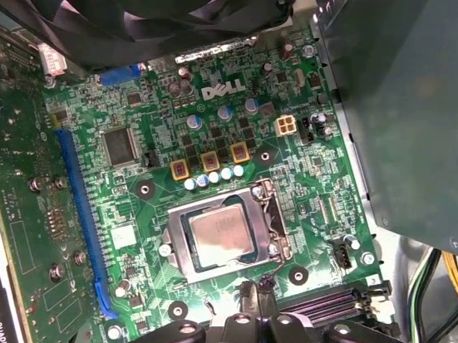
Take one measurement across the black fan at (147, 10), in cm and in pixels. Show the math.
True size ≈ 10.2 cm
Opposite edges: (6, 10), (289, 10)
Size in pixels = 289 - 6 = 283 px
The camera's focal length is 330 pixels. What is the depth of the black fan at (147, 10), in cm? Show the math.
Distance = focal length · true size / size in pixels = 330 · 10.2 / 283 = 11.9 cm
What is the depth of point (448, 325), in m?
0.207
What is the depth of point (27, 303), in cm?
12.5
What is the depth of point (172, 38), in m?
0.147
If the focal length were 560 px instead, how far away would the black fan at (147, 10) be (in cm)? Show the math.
Distance = focal length · true size / size in pixels = 560 · 10.2 / 283 = 20.2 cm
